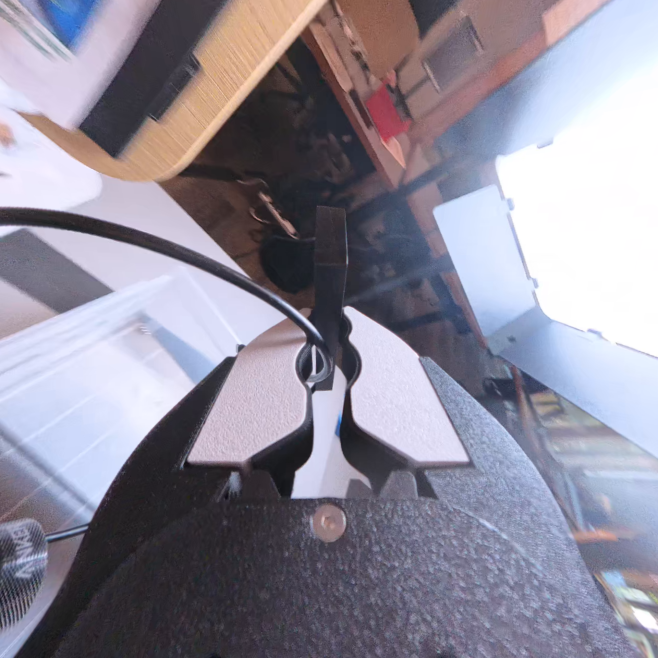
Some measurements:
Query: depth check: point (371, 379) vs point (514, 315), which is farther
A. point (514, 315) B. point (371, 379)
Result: A
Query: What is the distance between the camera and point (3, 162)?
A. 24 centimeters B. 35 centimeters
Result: A
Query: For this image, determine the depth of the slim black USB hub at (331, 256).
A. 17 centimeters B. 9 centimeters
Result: B
